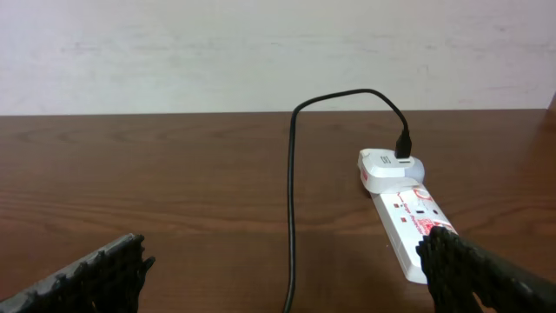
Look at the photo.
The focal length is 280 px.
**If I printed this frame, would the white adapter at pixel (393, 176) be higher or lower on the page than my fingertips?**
Higher

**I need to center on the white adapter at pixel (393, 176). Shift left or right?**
Right

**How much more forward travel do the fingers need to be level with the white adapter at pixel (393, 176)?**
215 mm

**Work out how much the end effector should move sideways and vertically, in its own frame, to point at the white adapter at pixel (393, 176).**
135 mm right, then 87 mm down

